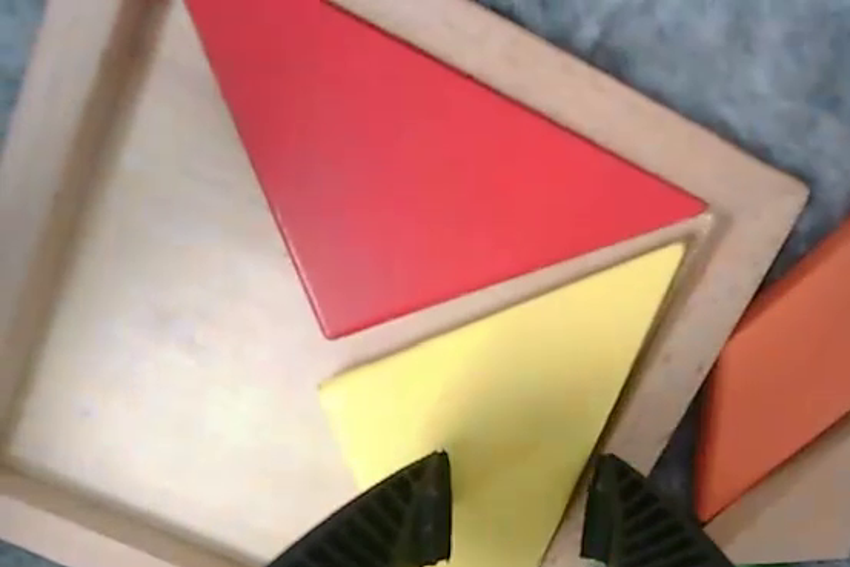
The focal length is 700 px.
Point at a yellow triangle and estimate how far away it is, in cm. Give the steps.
Location: (515, 369)
Opposite edges: (344, 372), (577, 480)
Size in the image = sqrt((577 - 344)^2 + (480 - 372)^2) = 257 px
Physical size: about 4.6 cm
Depth = focal length * physical size / size in the image = 700 * 4.6 / 257 = 12.5 cm
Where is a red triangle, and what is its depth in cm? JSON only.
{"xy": [417, 171], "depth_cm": 11.5}
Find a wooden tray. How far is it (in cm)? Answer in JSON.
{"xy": [746, 231], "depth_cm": 11.5}
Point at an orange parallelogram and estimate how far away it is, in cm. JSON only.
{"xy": [823, 331], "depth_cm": 12.0}
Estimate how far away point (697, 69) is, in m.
0.116
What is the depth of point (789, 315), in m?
0.120
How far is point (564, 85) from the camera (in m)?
0.111
